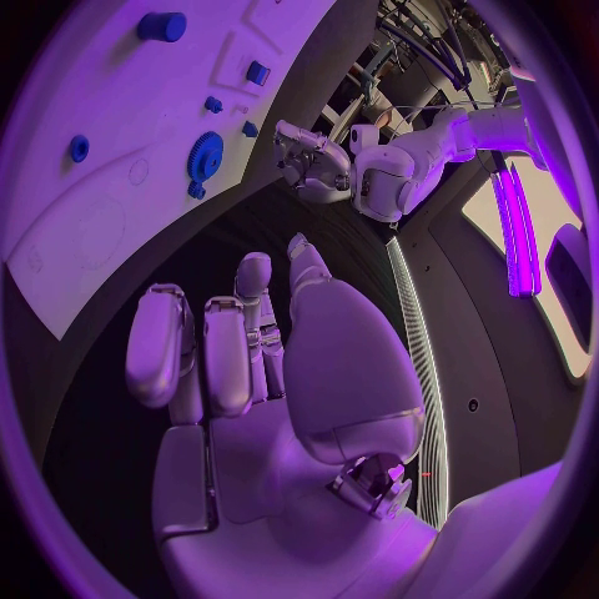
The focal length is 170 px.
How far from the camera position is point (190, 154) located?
0.515 feet

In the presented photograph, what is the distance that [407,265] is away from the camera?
2.090 meters

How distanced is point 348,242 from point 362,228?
82.3 cm

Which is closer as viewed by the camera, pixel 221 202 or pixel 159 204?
pixel 159 204

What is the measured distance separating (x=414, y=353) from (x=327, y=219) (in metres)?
1.359

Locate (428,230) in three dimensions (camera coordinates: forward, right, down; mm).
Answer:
(1977, 2012, -827)

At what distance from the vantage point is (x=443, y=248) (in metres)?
1.590

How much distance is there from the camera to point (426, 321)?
56.36 inches

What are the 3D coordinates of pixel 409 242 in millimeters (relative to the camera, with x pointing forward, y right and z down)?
(2256, 1835, -717)

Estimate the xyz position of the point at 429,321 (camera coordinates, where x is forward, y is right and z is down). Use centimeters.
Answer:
(139.3, 138.7, 18.4)

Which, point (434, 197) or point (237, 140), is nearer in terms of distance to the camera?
point (237, 140)

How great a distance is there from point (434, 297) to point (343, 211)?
4.630ft

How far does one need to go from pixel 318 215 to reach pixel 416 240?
1798 mm

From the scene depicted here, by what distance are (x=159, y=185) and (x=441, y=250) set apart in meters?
2.539

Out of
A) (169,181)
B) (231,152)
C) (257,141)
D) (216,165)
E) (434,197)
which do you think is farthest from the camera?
(434,197)

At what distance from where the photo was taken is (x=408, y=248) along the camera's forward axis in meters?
2.220

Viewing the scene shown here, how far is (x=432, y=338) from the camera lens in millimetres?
1278

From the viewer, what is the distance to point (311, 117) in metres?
0.459

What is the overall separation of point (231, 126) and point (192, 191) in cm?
9.8

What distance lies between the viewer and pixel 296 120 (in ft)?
1.245

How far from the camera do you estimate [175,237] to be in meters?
0.245

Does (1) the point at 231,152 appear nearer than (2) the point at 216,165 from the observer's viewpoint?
No

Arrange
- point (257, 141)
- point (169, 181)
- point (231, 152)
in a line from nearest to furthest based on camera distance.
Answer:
point (169, 181) → point (231, 152) → point (257, 141)
